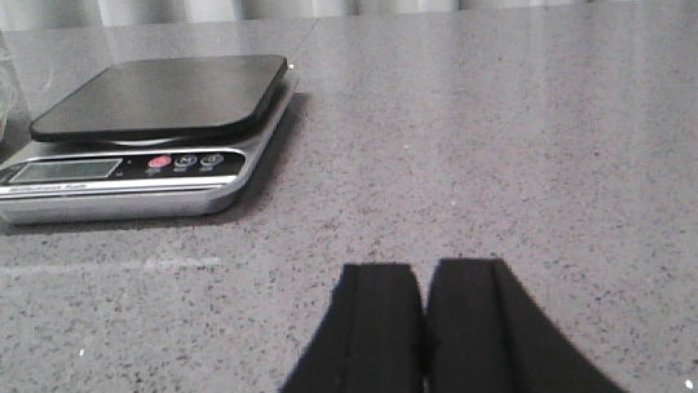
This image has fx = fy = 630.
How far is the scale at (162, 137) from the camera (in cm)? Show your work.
Actual size ≈ 14.8 cm
Edges: (29, 144), (273, 132)
Size in pixels = √((273 - 29)² + (144 - 132)²) = 244 px
Distance = focal length × actual size / size in pixels = 630 × 14.8 / 244 = 38.2 cm
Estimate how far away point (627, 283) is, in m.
0.272
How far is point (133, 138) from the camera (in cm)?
37.4
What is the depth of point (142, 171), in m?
0.350
